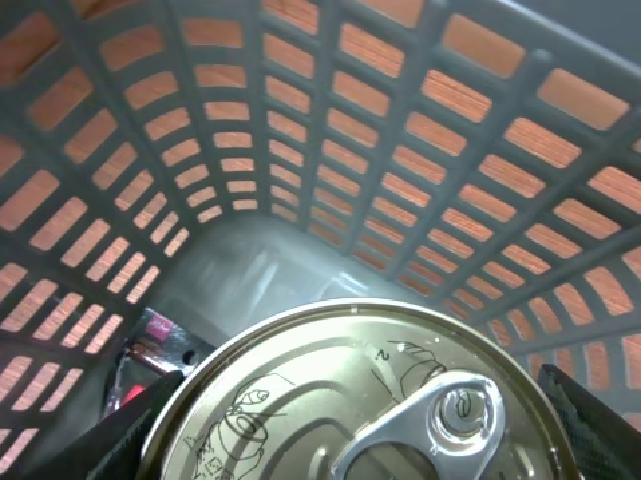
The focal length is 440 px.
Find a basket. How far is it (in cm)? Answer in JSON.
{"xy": [502, 161], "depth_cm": 16.9}
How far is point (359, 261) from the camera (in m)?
0.30
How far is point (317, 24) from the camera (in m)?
0.16
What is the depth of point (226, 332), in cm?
29.2
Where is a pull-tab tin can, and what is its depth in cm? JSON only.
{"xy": [359, 391], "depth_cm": 7.9}
